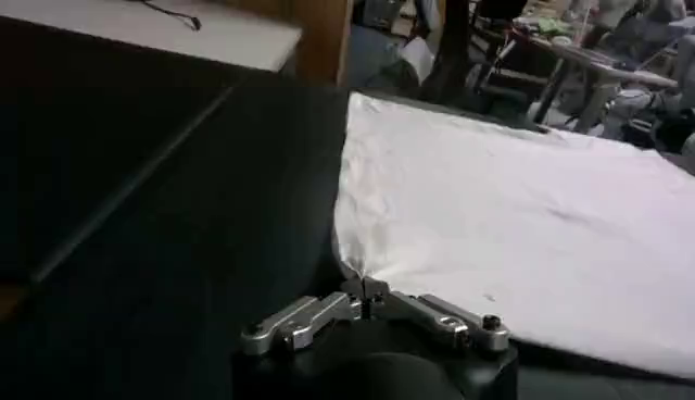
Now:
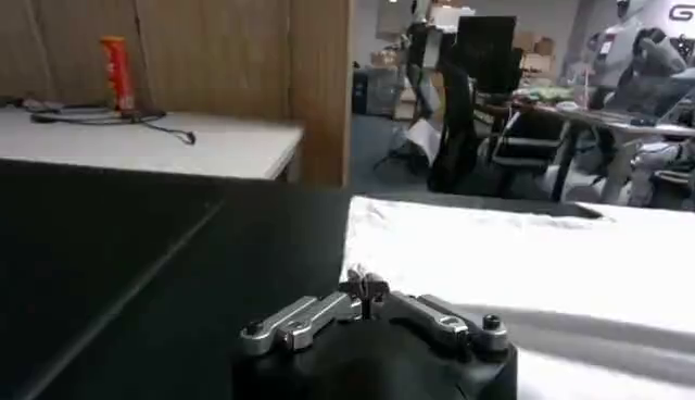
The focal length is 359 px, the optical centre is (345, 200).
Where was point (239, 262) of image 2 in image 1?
[257, 130]
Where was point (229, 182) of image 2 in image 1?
[239, 68]
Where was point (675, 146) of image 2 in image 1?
[650, 94]
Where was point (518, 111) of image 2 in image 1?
[514, 40]
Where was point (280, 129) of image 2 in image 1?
[281, 26]
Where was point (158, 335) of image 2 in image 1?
[205, 167]
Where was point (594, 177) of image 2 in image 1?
[570, 117]
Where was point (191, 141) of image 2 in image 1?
[196, 27]
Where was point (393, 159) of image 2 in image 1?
[384, 76]
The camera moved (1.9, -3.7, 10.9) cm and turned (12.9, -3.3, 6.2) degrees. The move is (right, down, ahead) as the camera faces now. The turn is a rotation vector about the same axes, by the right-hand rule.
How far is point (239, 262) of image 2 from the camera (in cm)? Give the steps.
Match in image 1: (257, 130)
Lens distortion: small
Without the rotation = (257, 130) rotated by (-12.9, 3.3, -6.2) degrees = (277, 220)
Disparity in y = 220 - 262 = -42 px
Pixels from centre = 220 - 200 = 20 px
Depth = (focal length * move down - pixels from centre * move ahead) / disparity = (359 * (-3.7) - 20 * 10.9) / (-42) = (-1328.3 - 218) / (-42) = -1546.3 / (-42) = 36.8 cm
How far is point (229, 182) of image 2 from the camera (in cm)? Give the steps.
Match in image 1: (239, 68)
Lens distortion: small
Without the rotation = (239, 68) rotated by (-12.9, 3.3, -6.2) degrees = (257, 165)
Disparity in x = 257 - 229 = 28 px
Pixels from centre = 257 - 345 = -88 px
Depth = (focal length * move right - pixels from centre * move ahead) / disparity = (359 * 1.9 - (-88) * 10.9) / 28 = (682.1 - (-959.2)) / 28 = 1641.3 / 28 = 58.6 cm
